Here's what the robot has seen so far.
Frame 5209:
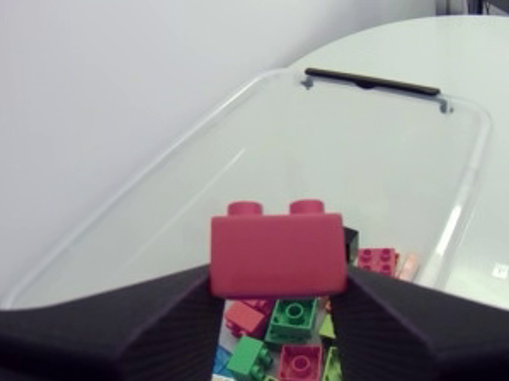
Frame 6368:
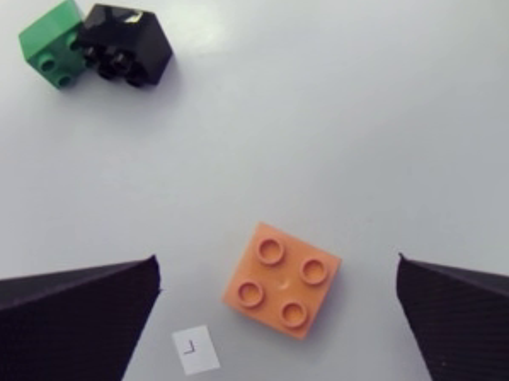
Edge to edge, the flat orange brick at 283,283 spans 0.031 meters.
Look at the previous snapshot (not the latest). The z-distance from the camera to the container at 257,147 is 0.308 meters.
